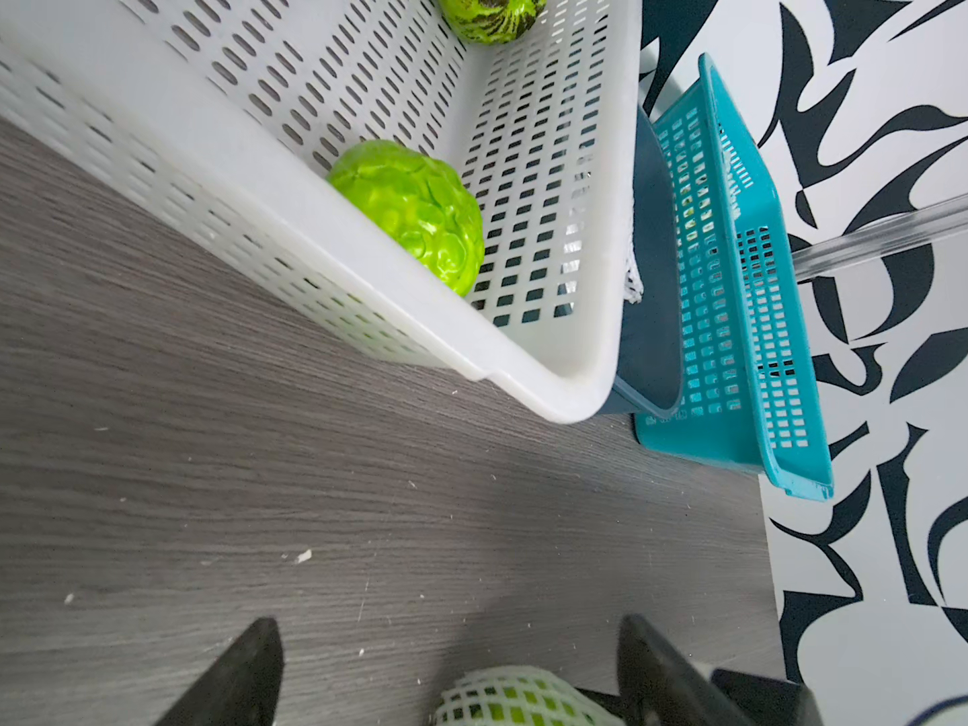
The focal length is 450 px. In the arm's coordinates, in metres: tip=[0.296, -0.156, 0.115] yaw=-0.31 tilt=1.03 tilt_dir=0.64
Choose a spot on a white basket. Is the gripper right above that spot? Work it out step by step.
White basket: pixel (130, 82)
Where the gripper would land: (251, 601)
Error right in the image ≈ -0.071 m
Error up in the image ≈ 0.082 m
Image right, in the arm's axes = (cos(yaw), sin(yaw)) = (cos(-0.31), sin(-0.31)) = (0.952, -0.305)
Image up, in the arm's axes = (-sin(yaw), cos(yaw)) = (0.305, 0.952)
Move = error right × image right + error up × image up = -0.071 × (0.952, -0.305) + 0.082 × (0.305, 0.952) = (-0.043, 0.100) m
New position = tip + move = (0.296, -0.156) + (-0.043, 0.100) = (0.253, -0.056) m
Length of the move = √((-0.043)² + 0.100²) = 0.109 m
Lined up (within 0.02 m)? 0.109 ≥ 0.02, so no
